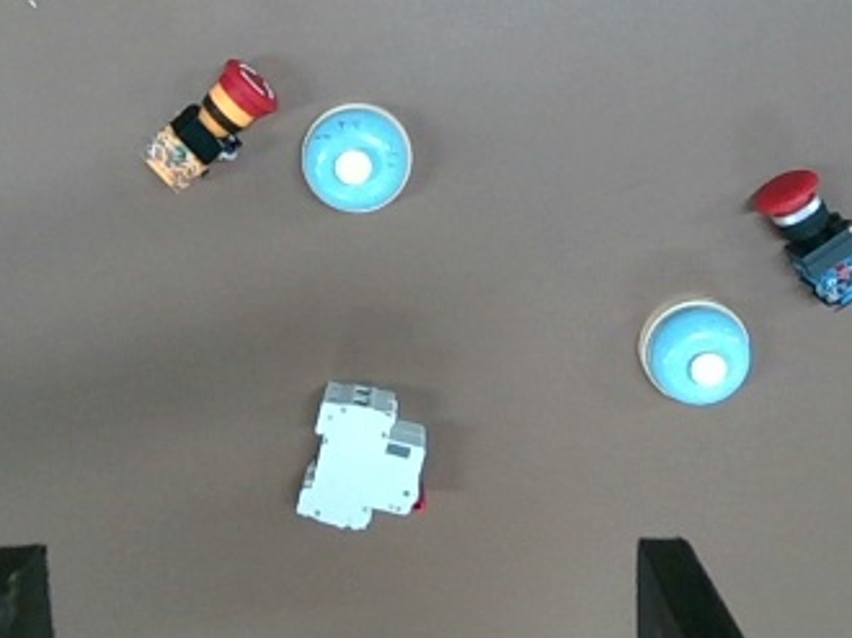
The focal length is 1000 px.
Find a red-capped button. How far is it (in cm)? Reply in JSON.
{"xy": [783, 195], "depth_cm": 56.1}
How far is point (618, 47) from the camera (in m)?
0.58
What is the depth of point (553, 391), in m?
0.61
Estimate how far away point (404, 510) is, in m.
0.59
